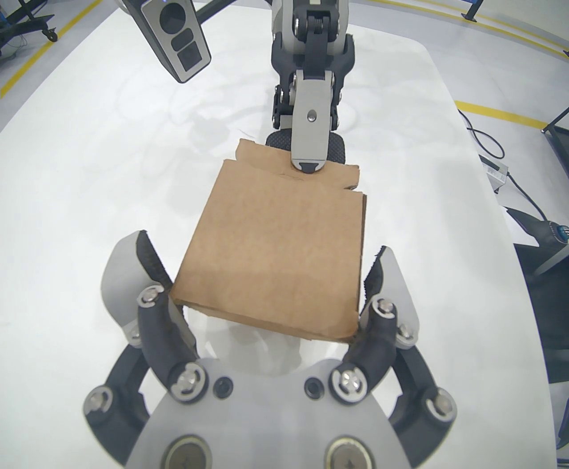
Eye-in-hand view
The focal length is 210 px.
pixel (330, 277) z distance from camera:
97mm
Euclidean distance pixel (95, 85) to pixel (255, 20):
289mm
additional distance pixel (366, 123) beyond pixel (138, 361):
189mm
